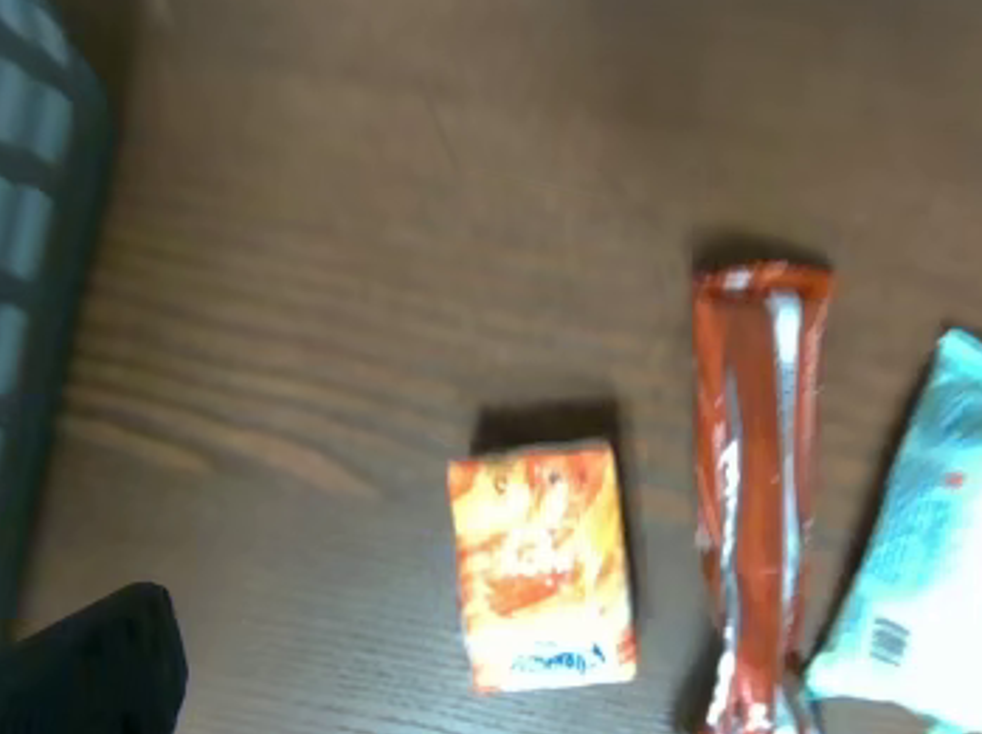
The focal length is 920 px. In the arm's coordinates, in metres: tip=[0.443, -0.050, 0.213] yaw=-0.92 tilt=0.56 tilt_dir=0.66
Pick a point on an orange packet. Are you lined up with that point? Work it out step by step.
Orange packet: at (536, 496)
Where the gripper would land: (610, 487)
Gap right in the picture: about -0.022 m
Gap up in the picture: about -0.003 m
Picture right, in the arm's axes = (cos(yaw), sin(yaw)) = (cos(-0.92), sin(-0.92)) = (0.606, -0.796)
Picture up, in the arm's axes = (-sin(yaw), cos(yaw)) = (0.796, 0.606)
Move = gap right * picture right + gap up * picture up = -0.022 * (0.606, -0.796) + (-0.003) * (0.796, 0.606) = (-0.016, 0.016) m
Goal = tip + move = (0.443, -0.050) + (-0.016, 0.016) = (0.427, -0.034) m
Length of the move = sqrt((-0.016)^2 + 0.016^2) = 0.023 m
Lined up (within 0.02 m)? 0.023 >= 0.02, so no
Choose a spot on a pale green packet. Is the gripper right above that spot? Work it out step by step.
Pale green packet: at (929, 651)
Where the gripper would land: (610, 487)
Gap right in the picture: about 0.096 m
Gap up in the picture: about -0.047 m
Picture right, in the arm's axes = (cos(yaw), sin(yaw)) = (cos(-0.92), sin(-0.92)) = (0.606, -0.796)
Picture up, in the arm's axes = (-sin(yaw), cos(yaw)) = (0.796, 0.606)
Move = gap right * picture right + gap up * picture up = 0.096 * (0.606, -0.796) + (-0.047) * (0.796, 0.606) = (0.021, -0.105) m
Goal = tip + move = (0.443, -0.050) + (0.021, -0.105) = (0.464, -0.155) m
Length of the move = sqrt(0.021^2 + (-0.105)^2) = 0.107 m
Lined up (within 0.02 m)? 0.107 >= 0.02, so no
